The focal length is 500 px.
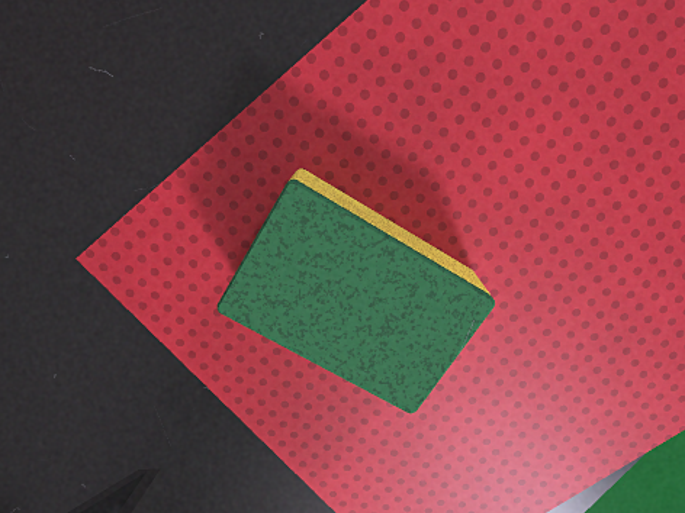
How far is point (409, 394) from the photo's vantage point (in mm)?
219

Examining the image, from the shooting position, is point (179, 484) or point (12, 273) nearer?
point (12, 273)

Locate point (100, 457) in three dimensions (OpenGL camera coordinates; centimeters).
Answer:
(-13.3, -11.0, -27.8)

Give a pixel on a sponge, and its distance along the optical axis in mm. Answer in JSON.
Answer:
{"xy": [356, 293], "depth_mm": 205}

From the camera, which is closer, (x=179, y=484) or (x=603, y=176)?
(x=603, y=176)

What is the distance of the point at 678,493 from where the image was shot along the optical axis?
0.570 m

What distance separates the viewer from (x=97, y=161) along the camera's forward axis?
230 mm

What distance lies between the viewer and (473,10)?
0.209 m

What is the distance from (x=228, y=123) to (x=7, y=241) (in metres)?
0.122

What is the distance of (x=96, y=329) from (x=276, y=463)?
11.9cm

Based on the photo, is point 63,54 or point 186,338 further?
point 186,338

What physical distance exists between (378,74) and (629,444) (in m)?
0.237

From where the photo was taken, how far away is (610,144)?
0.735 feet

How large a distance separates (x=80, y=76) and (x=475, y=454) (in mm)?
270

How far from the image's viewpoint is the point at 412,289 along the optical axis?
0.670 feet

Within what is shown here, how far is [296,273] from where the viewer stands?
0.665ft

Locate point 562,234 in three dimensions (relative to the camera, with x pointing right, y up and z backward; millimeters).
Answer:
(105, 11, -237)

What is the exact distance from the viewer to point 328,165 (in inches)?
9.01
